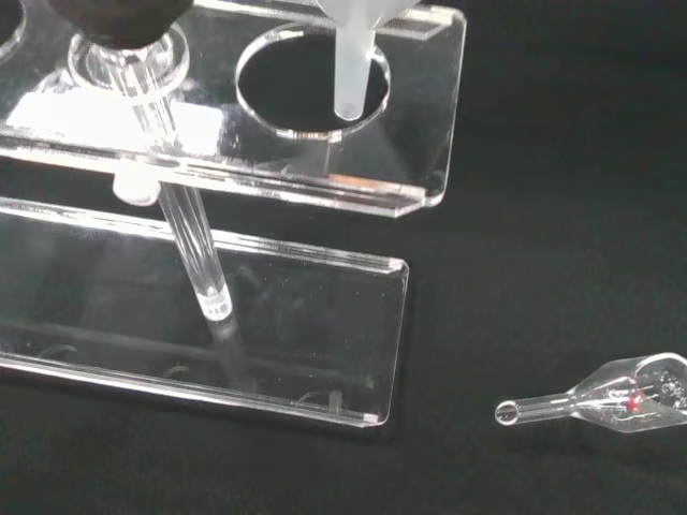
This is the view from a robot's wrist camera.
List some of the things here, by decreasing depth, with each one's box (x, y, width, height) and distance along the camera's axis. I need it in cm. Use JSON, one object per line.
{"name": "clear acrylic rack", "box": [0, 197, 408, 230], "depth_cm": 35.8}
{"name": "clear glass tube", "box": [495, 353, 192, 79], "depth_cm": 32.4}
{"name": "clear glass tube", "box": [88, 36, 145, 285], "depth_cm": 19.5}
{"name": "clear acrylic rack", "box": [0, 0, 465, 217], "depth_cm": 18.2}

